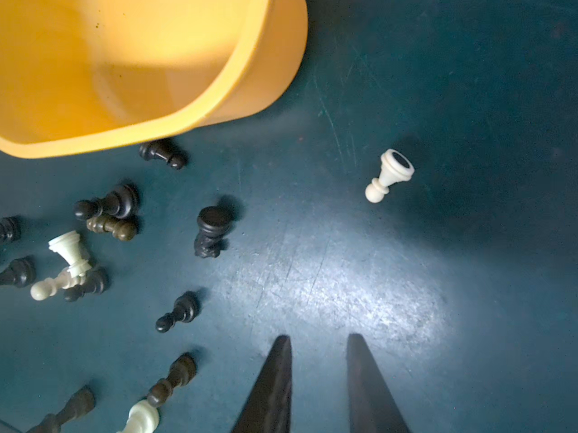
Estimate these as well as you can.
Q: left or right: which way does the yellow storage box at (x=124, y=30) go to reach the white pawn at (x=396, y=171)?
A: right
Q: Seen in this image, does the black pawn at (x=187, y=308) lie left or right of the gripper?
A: left
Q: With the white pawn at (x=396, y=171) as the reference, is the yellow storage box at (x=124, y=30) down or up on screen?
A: up
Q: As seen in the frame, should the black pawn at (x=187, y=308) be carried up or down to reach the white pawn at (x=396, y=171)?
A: up
